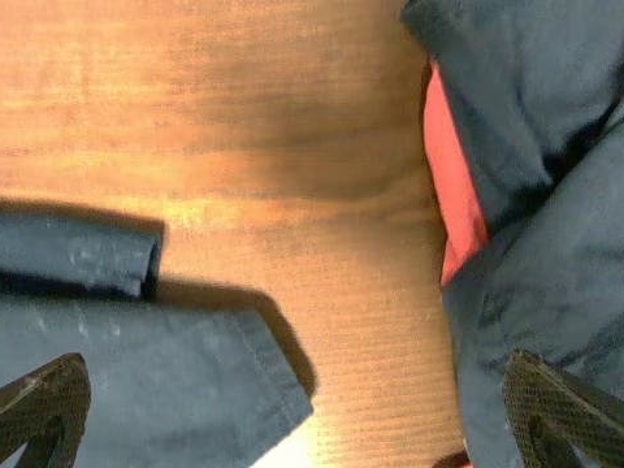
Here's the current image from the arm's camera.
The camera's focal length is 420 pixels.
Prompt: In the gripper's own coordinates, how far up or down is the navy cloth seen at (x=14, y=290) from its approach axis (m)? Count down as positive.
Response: 0.051

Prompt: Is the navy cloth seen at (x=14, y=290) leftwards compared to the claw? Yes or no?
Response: yes

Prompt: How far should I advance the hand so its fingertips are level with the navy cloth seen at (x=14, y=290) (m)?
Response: 0.118

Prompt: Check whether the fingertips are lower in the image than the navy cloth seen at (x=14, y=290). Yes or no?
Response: yes

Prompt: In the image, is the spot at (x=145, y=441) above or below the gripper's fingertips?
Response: below

